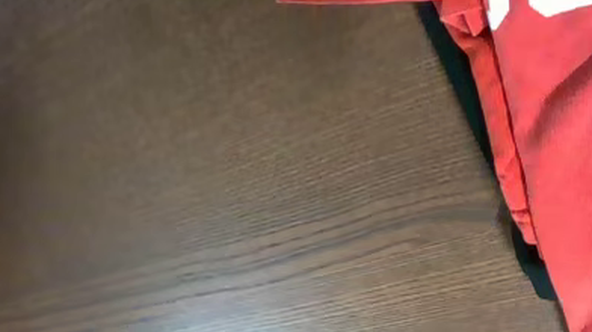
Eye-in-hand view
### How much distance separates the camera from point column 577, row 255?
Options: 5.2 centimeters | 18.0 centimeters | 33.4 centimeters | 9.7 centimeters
18.0 centimeters

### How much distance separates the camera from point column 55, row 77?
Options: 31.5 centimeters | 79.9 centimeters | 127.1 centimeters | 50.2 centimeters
31.5 centimeters

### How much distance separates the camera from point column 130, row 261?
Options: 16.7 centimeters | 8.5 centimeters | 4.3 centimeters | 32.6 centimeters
32.6 centimeters

